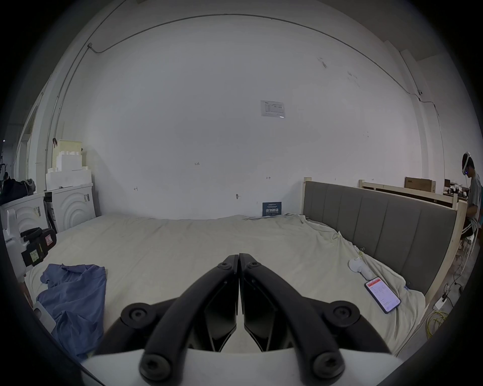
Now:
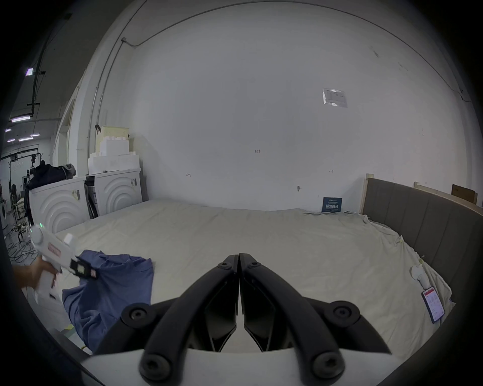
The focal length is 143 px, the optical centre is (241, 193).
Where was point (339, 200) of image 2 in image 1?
[279, 203]
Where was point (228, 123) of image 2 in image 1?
[170, 137]
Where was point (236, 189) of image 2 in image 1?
[180, 201]
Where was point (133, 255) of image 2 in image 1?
[87, 264]
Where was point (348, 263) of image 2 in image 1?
[276, 261]
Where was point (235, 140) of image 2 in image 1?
[176, 153]
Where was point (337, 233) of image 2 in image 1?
[271, 234]
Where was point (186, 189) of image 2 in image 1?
[134, 203]
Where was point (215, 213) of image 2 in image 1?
[160, 225]
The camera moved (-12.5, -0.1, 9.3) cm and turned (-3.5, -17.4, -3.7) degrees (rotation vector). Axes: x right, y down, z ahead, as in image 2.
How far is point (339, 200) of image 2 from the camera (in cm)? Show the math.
Match in image 1: (279, 203)
Lens distortion: too large to triangulate
Estimated depth ≈ 102.3 cm
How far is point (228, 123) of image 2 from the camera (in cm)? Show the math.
Match in image 1: (170, 137)
Lens distortion: too large to triangulate
Estimated depth ≈ 111.5 cm
